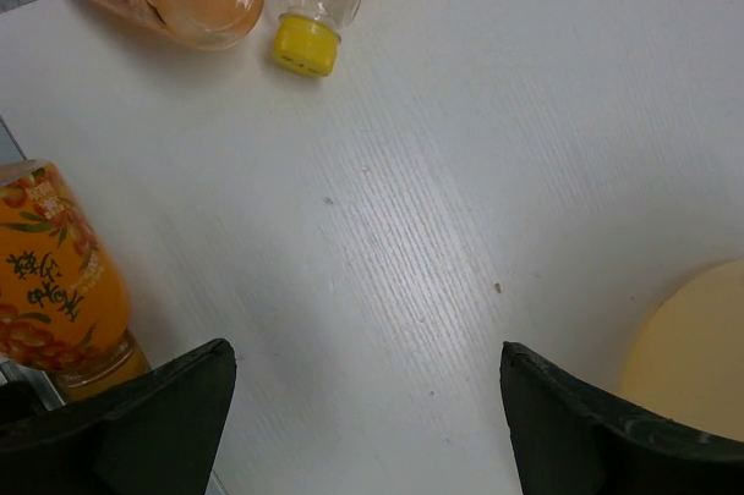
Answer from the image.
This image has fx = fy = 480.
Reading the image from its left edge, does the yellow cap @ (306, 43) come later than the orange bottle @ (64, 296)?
yes
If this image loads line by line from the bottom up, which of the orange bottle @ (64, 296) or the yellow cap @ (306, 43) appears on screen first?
the orange bottle
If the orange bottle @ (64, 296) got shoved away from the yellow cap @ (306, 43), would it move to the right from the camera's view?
no
